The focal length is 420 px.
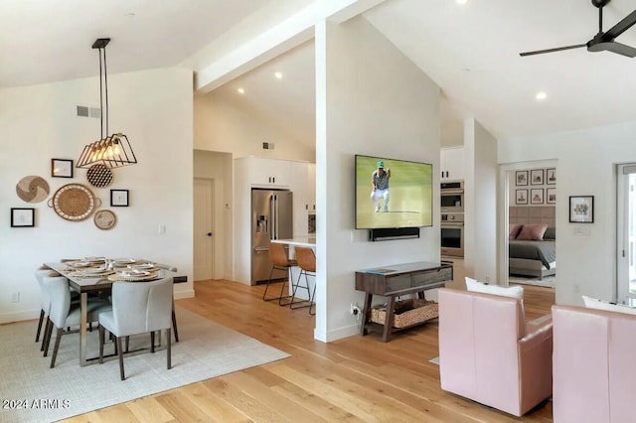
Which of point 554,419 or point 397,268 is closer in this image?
point 554,419

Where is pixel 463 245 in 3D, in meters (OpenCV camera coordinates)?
(2.30, 0.54, 6.65)

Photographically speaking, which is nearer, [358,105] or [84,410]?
[84,410]

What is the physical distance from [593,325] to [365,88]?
3370mm

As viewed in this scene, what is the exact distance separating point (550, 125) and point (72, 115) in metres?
6.56

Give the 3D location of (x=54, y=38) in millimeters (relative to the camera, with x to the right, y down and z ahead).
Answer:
(-2462, -1618, 3920)

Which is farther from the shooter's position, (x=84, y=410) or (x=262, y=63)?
(x=262, y=63)

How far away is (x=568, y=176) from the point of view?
19.6 feet

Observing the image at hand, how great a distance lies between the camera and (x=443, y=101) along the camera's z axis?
632 cm

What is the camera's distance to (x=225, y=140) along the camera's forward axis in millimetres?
7902

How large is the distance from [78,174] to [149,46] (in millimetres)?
1950

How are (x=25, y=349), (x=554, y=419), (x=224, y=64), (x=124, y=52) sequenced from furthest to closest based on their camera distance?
(x=224, y=64), (x=124, y=52), (x=25, y=349), (x=554, y=419)

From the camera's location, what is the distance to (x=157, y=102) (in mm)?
6227

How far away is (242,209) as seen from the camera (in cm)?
781

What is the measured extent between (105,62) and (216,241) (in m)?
4.01

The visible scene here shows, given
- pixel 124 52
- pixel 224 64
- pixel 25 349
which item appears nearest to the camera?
pixel 25 349

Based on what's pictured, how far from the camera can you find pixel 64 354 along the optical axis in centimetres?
392

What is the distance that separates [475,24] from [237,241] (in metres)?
5.40

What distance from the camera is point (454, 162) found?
693 centimetres

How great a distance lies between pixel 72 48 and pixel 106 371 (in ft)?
10.6

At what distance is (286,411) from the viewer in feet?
9.37

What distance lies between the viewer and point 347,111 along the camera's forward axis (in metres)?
4.61

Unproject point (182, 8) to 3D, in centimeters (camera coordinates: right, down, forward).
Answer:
(-133, -199, 411)
